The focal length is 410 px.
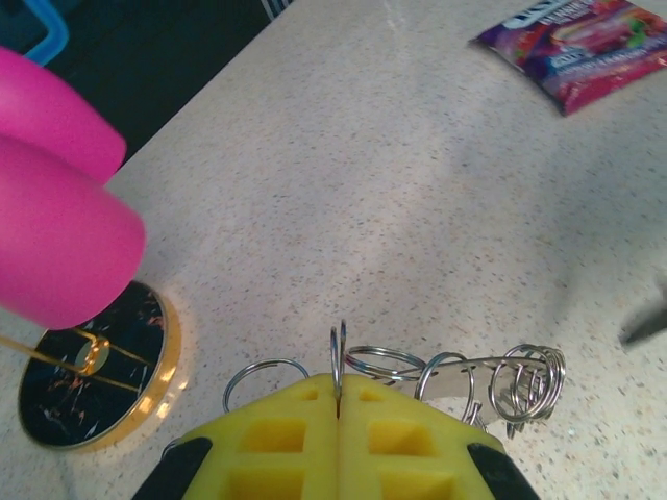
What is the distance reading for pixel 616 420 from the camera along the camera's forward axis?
9.59 inches

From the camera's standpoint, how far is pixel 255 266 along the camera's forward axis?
389mm

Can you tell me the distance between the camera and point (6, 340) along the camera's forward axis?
0.994ft

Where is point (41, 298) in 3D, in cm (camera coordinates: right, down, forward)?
(-14.6, 2.4, 20.0)

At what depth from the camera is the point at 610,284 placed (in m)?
0.285

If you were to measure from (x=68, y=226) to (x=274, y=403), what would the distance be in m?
0.171

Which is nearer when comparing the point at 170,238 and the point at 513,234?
the point at 513,234

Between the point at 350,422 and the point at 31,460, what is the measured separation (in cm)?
41.5

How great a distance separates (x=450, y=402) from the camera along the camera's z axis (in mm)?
276

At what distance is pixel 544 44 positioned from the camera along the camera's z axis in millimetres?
390

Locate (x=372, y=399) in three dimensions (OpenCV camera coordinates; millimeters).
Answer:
(8, 30, 80)

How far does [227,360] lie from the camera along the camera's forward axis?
13.56 inches

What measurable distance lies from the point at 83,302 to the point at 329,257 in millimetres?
203

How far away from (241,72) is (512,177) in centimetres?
41.7

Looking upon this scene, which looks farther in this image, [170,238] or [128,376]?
[170,238]

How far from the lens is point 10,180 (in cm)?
17.7

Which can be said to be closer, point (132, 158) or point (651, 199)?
point (651, 199)
